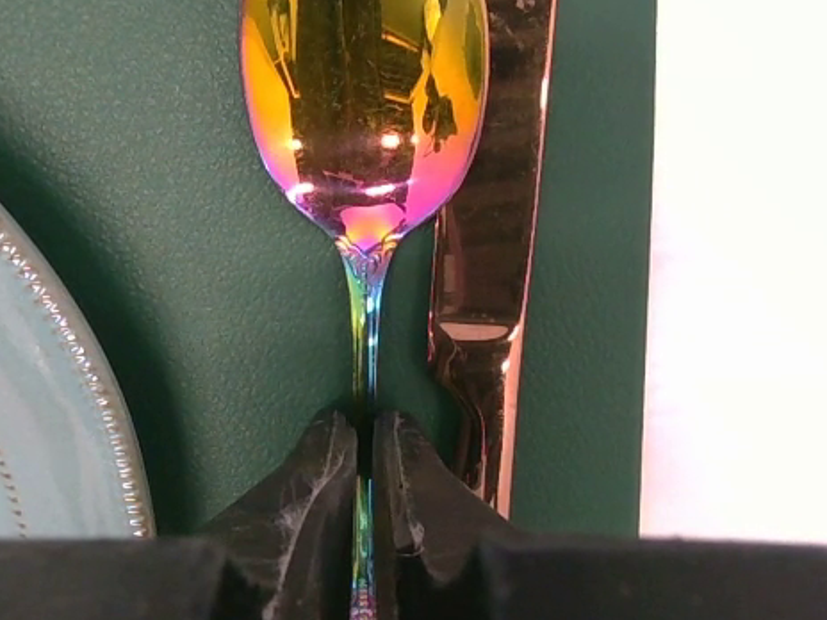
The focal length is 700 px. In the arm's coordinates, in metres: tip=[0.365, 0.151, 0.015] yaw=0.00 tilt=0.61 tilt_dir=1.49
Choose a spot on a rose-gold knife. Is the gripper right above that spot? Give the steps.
Rose-gold knife: at (485, 228)
Where the gripper would land: (364, 424)
Offset right in the image ~ 0.024 m
Offset up in the image ~ 0.042 m
Image right, in the arm's axes = (cos(yaw), sin(yaw)) = (cos(0.00), sin(0.00)) = (1.000, 0.000)
Image up, in the arm's axes = (-sin(yaw), cos(yaw)) = (0.000, 1.000)
Move = offset right * image right + offset up * image up = 0.024 * (1.000, 0.000) + 0.042 * (0.000, 1.000) = (0.024, 0.042) m
Target = tip + move = (0.365, 0.151) + (0.024, 0.042) = (0.389, 0.193) m
Distance to move = sqrt(0.024**2 + 0.042**2) = 0.048 m
Lined up (within 0.02 m)? 0.048 >= 0.02, so no
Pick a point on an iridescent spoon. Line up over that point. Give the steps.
Iridescent spoon: at (364, 8)
Where the gripper would land: (364, 424)
Offset right in the image ~ -0.001 m
Offset up in the image ~ 0.078 m
Image right, in the arm's axes = (cos(yaw), sin(yaw)) = (cos(0.00), sin(0.00)) = (1.000, 0.000)
Image up, in the arm's axes = (-sin(yaw), cos(yaw)) = (0.000, 1.000)
Move = offset right * image right + offset up * image up = -0.001 * (1.000, 0.000) + 0.078 * (0.000, 1.000) = (-0.001, 0.078) m
Target = tip + move = (0.365, 0.151) + (-0.001, 0.078) = (0.364, 0.229) m
Distance to move = sqrt((-0.001)**2 + 0.078**2) = 0.078 m
Lined up to begin with (within 0.02 m)? 0.078 >= 0.02, so no
